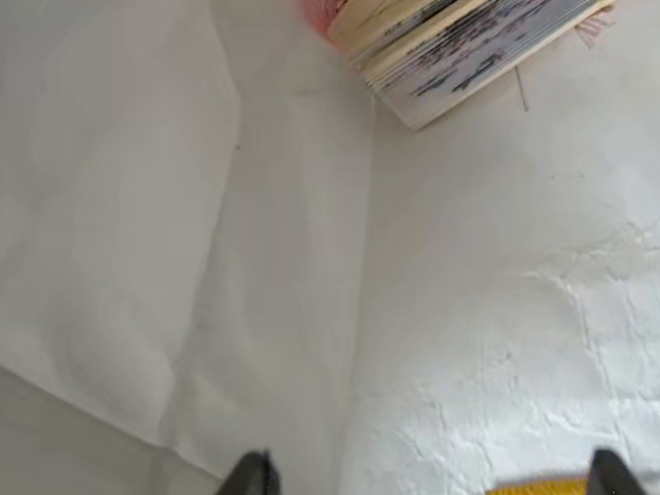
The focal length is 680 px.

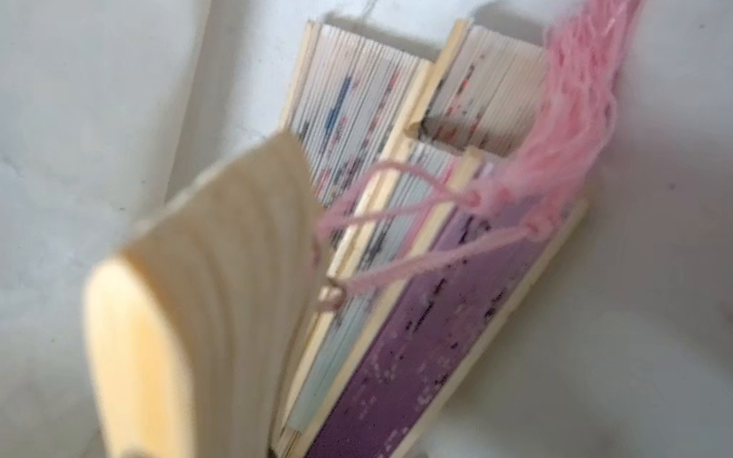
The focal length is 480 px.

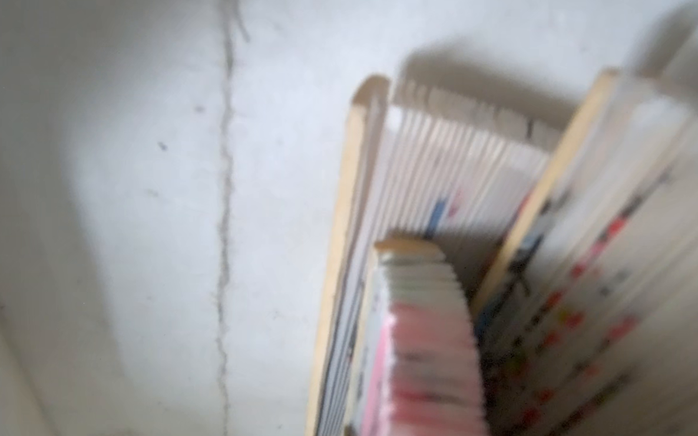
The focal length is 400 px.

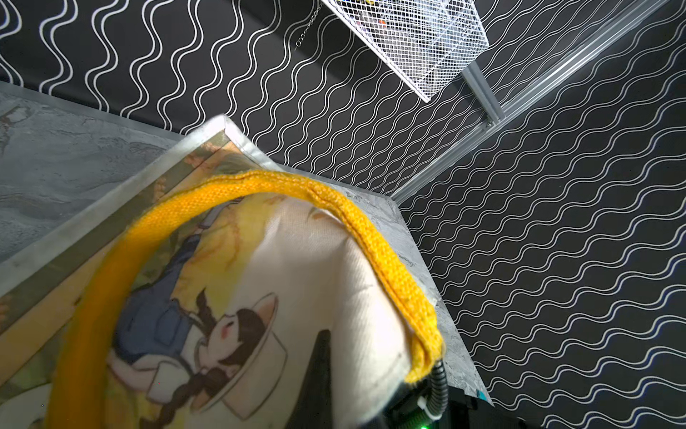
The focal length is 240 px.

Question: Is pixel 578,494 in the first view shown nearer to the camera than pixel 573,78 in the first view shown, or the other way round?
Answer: pixel 578,494 in the first view shown

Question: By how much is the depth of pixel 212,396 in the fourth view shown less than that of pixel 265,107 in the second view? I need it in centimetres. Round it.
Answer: 4 centimeters

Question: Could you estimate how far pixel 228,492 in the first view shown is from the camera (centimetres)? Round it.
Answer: 9 centimeters

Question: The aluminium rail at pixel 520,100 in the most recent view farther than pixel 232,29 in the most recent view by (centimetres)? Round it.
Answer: 35 centimeters

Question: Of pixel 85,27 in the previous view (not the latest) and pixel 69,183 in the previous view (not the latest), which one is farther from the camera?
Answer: pixel 69,183 in the previous view (not the latest)

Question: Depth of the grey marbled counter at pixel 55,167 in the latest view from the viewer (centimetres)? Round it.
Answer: 27 centimeters

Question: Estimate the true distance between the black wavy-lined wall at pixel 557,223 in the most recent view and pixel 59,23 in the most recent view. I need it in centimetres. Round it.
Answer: 96 centimeters

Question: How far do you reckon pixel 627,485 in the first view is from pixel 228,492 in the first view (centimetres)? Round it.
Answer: 5 centimeters

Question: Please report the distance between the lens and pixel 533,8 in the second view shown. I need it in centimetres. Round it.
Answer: 13 centimeters

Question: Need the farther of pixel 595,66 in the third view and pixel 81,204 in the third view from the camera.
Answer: pixel 81,204 in the third view

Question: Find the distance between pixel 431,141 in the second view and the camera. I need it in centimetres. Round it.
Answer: 14 centimeters

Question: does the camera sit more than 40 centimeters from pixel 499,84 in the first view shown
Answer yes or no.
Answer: no

